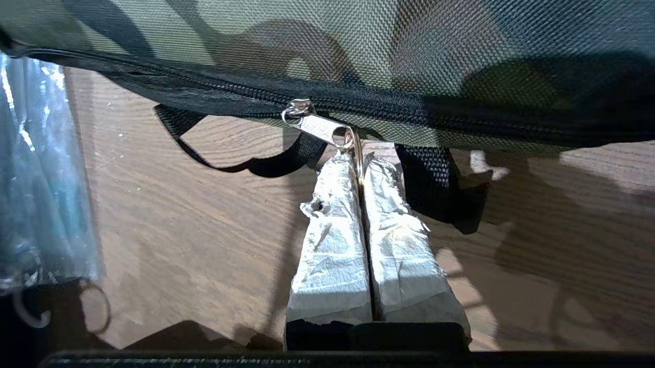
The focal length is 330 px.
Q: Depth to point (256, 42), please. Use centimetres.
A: 12.2 centimetres
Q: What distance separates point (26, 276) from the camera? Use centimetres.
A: 44.9 centimetres
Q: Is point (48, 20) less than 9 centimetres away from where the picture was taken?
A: no
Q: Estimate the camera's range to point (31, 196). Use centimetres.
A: 44.0 centimetres
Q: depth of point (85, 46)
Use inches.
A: 5.8 inches
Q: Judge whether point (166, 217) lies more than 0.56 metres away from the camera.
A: no
